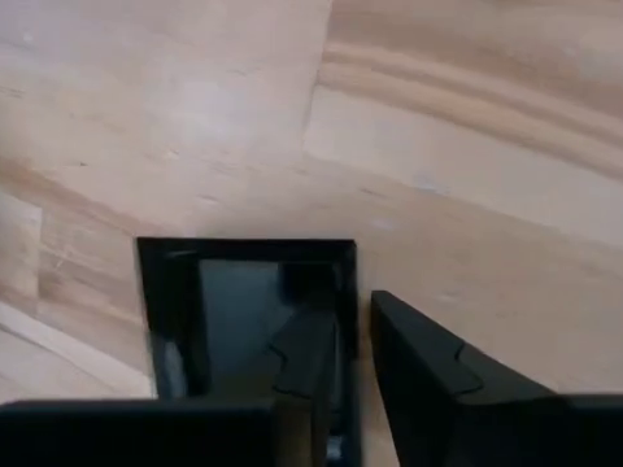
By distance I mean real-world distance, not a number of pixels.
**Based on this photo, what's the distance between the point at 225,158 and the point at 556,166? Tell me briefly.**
About 0.083 m apart.

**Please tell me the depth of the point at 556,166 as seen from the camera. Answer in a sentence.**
I'd estimate 0.091 m.

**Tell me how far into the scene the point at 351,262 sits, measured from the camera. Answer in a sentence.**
It's about 0.111 m away.

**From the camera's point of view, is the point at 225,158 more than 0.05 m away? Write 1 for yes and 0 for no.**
1

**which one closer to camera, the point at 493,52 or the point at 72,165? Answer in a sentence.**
The point at 493,52 sits closer.

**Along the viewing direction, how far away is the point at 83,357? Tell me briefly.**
Approximately 0.154 m.

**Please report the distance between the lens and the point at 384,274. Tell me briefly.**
Around 0.109 m.

